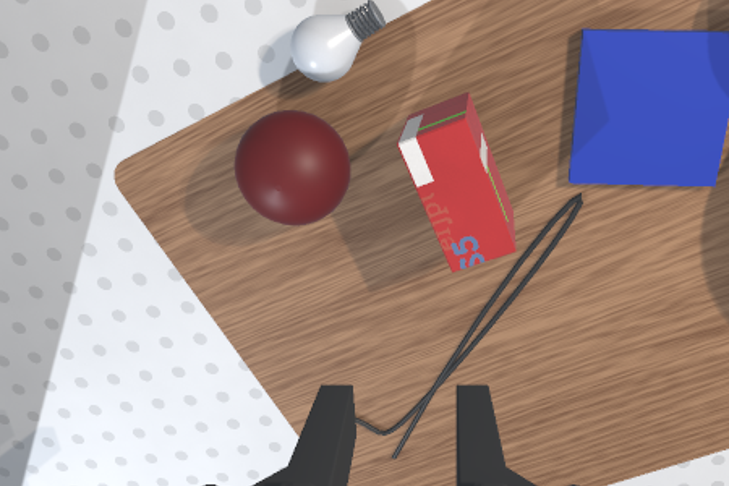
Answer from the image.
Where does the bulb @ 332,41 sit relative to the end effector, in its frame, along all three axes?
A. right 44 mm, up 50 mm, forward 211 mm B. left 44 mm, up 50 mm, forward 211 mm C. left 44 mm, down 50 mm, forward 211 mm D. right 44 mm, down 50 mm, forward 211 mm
B
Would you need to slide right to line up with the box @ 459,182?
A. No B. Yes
B
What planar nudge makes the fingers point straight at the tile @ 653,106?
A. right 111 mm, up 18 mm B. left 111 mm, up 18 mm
A
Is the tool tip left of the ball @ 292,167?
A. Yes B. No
B
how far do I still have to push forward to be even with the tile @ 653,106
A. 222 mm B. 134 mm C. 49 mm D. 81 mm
A
